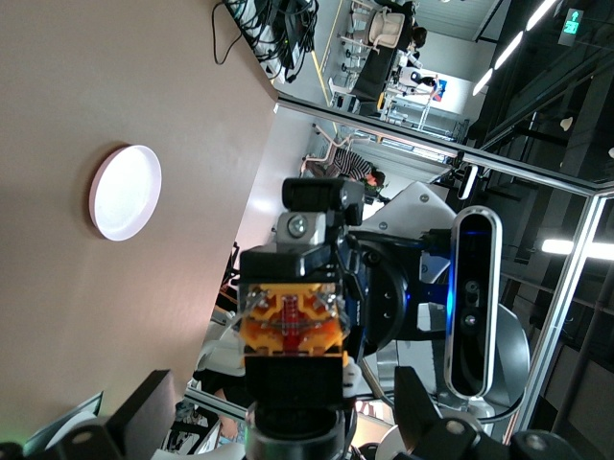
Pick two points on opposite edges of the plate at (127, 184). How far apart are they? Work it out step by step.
True size ≈ 18.2 cm
Opposite edges: (103, 235), (147, 147)
Size in the image = √((147 - 103)² + (235 - 147)²) = 98 px
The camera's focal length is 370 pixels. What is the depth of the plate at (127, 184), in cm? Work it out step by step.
Depth = focal length × true size / size in the image = 370 × 18.2 / 98 = 68.7 cm
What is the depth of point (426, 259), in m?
0.237
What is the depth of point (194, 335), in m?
1.315
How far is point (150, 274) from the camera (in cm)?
89.6
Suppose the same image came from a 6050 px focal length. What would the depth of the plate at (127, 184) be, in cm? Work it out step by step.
Depth = focal length × true size / size in the image = 6050 × 18.2 / 98 = 1123.6 cm
